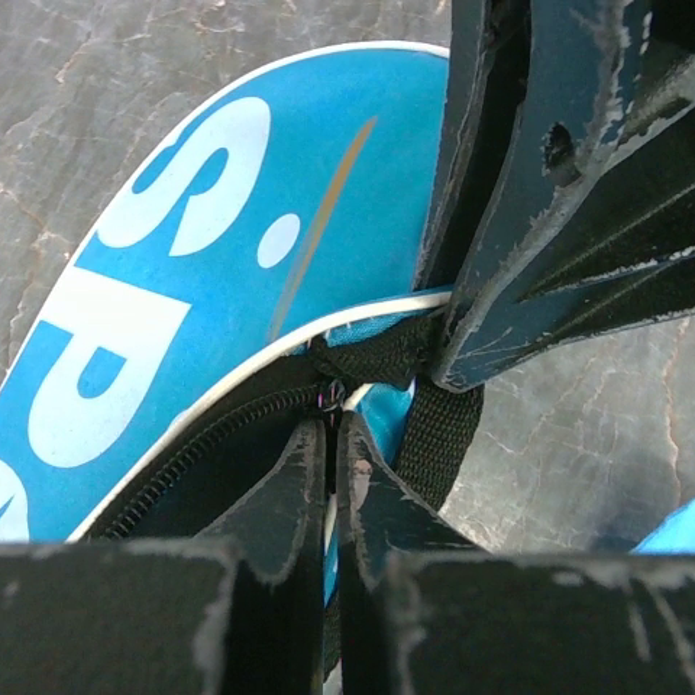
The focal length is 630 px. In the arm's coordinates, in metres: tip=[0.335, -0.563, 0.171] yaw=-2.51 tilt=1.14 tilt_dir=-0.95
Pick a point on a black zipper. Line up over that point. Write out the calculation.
Black zipper: at (320, 397)
Going straight down, the gripper lands at: (329, 471)
Gap right in the image ≈ -0.004 m
Gap up in the image ≈ 0.005 m
Image right, in the arm's axes = (cos(yaw), sin(yaw)) = (cos(-2.51), sin(-2.51)) = (-0.807, -0.590)
Image up, in the arm's axes = (-sin(yaw), cos(yaw)) = (0.590, -0.807)
Move = gap right × image right + gap up × image up = -0.004 × (-0.807, -0.590) + 0.005 × (0.590, -0.807) = (0.006, -0.002) m
Target = tip + move = (0.335, -0.563) + (0.006, -0.002) = (0.341, -0.565) m
Distance to move = √(0.006² + (-0.002)²) = 0.006 m
Lined up before moving (within 0.02 m)? 0.006 < 0.02, so yes
